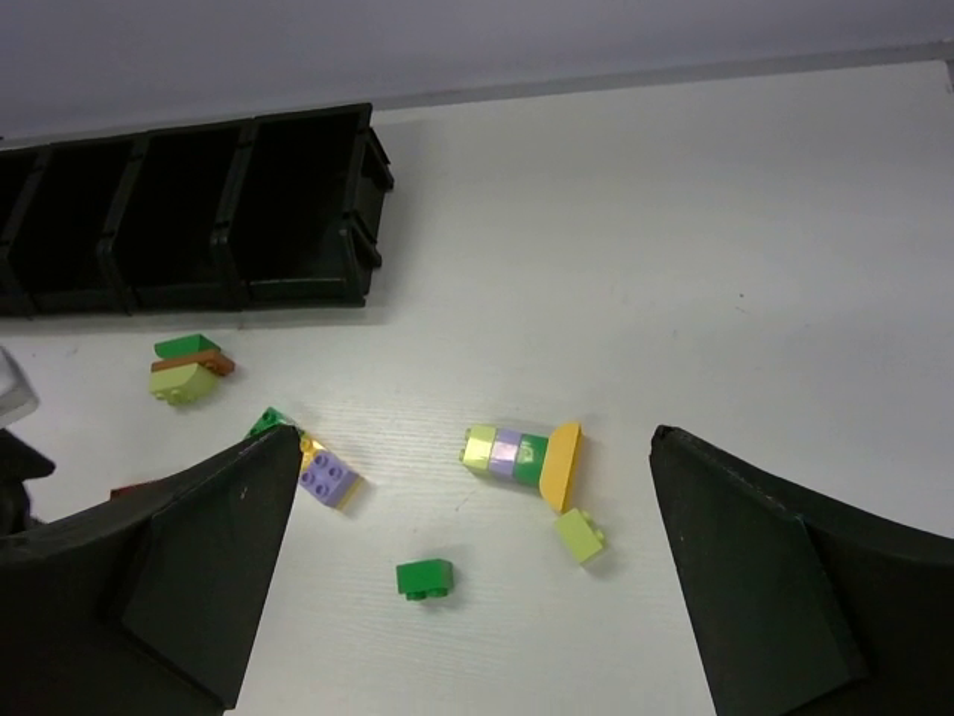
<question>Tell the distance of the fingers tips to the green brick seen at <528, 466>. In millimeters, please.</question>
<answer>268 mm in a straight line.</answer>
